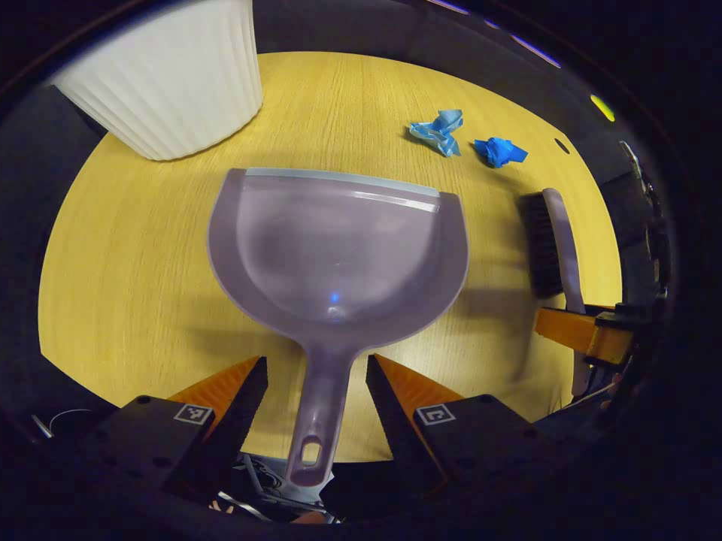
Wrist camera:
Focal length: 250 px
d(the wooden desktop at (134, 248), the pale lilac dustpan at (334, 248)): 19.2 centimetres
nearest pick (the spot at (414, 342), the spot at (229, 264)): the spot at (229, 264)
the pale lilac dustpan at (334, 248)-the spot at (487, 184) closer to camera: the pale lilac dustpan at (334, 248)
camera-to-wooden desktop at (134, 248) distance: 15.1 centimetres
